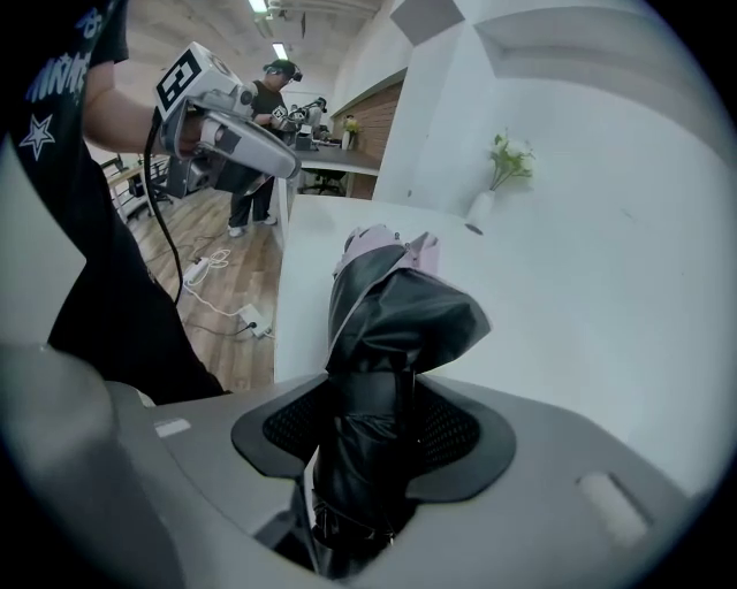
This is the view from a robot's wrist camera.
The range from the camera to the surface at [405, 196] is 646mm.
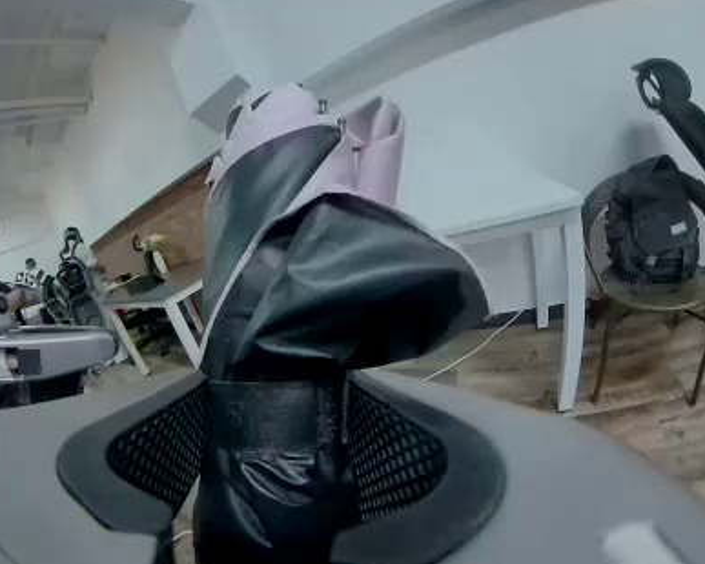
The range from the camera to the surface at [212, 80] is 989mm.
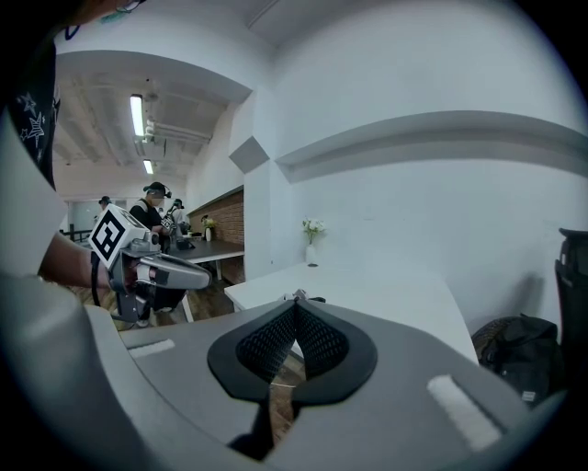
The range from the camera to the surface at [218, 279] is 2296mm.
